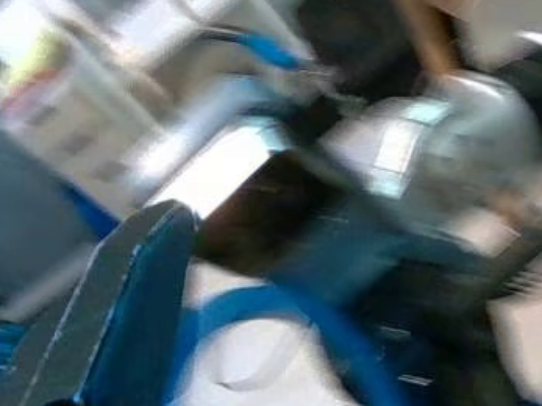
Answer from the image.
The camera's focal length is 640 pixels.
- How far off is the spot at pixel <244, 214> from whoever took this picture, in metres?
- around 0.151 metres
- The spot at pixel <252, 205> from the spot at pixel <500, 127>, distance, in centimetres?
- around 17.6 centimetres
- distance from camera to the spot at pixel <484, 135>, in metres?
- around 0.282 metres
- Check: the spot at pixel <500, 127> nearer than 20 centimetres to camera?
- no
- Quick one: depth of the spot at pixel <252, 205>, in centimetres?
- around 15.1 centimetres
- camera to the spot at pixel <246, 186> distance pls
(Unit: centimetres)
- around 15.0 centimetres
